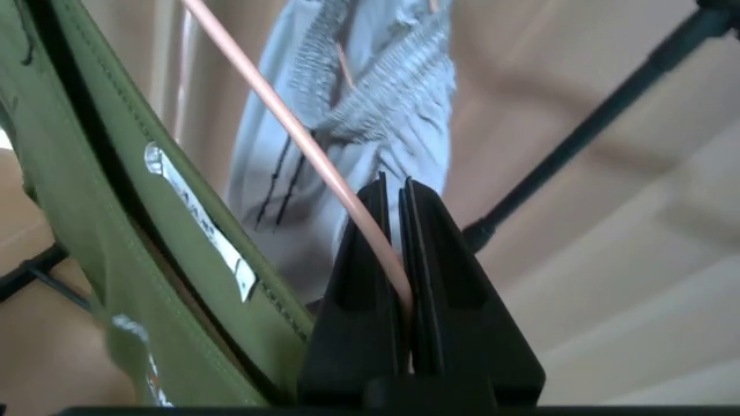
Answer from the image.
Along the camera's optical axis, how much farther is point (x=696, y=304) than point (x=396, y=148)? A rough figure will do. ~396 millimetres.
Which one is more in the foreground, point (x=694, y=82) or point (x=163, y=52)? Point (x=694, y=82).
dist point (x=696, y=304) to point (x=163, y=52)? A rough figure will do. ~1085 millimetres.
